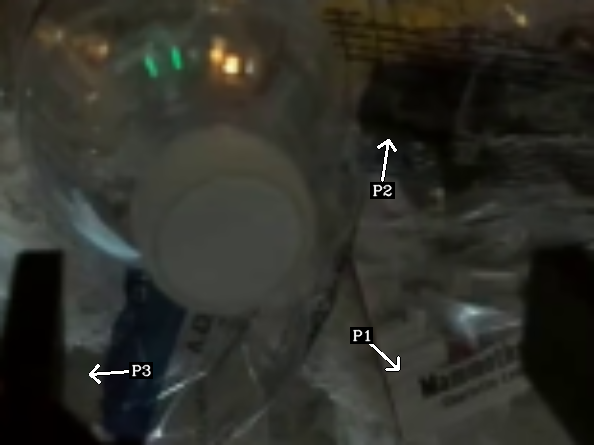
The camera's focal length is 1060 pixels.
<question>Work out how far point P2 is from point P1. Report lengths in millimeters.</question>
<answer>105</answer>
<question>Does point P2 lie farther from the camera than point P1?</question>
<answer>no</answer>
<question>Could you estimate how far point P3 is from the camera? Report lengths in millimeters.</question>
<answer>403</answer>
